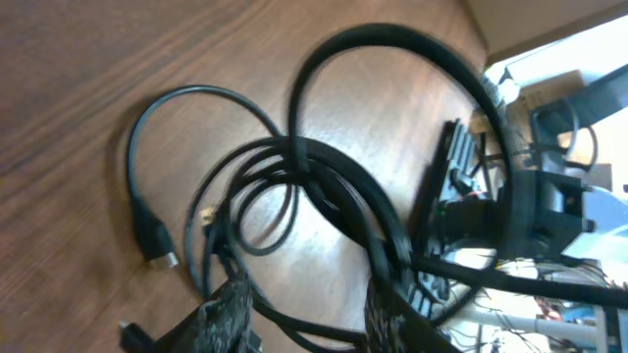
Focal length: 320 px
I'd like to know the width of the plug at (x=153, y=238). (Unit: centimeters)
1.9

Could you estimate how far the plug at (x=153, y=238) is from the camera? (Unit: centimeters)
21.5

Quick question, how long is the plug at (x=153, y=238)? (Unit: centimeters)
4.4

